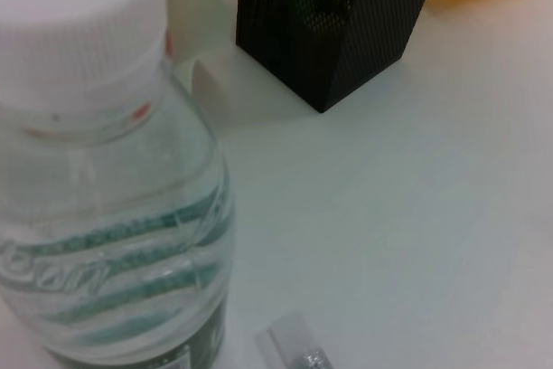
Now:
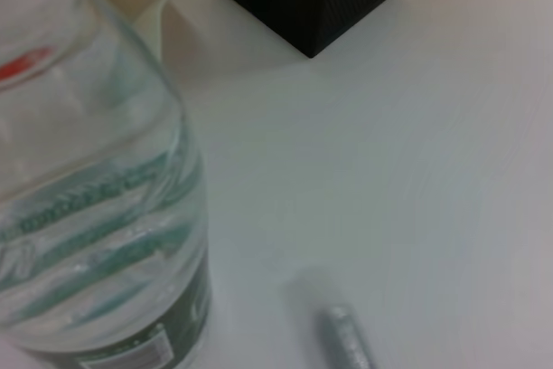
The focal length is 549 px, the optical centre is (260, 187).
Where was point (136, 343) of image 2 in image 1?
[165, 361]
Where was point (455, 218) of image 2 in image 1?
[449, 268]
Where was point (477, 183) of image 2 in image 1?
[470, 236]
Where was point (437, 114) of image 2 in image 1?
[435, 171]
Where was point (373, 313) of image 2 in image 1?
[371, 352]
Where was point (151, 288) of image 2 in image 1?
[186, 311]
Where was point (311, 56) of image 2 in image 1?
[321, 111]
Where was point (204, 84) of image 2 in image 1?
[223, 131]
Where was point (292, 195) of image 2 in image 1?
[300, 238]
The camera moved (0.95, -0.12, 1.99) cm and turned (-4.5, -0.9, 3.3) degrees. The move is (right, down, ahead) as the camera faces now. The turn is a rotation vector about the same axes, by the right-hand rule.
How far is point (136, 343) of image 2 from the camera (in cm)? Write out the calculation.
Same point in image 1: (165, 361)
Lens distortion: small
Without the rotation = (165, 361) rotated by (4.5, 0.9, -3.3) degrees = (185, 319)
Disparity in x = 185 - 136 = 49 px
Pixels from centre = 185 - 260 = -75 px
Depth = (focal length * move right - pixels from centre * move ahead) / disparity = (549 * 0.95 - (-75) * 1.99) / 49 = (521.55 - (-149.25)) / 49 = 670.8 / 49 = 13.7 cm
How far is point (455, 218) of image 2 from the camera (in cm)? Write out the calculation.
Same point in image 1: (449, 268)
Lens distortion: small
Without the rotation = (449, 268) rotated by (4.5, 0.9, -3.3) degrees = (460, 214)
Disparity in x = 460 - 455 = 5 px, too small to triangulate
Depth by eye ~ 23.4 cm
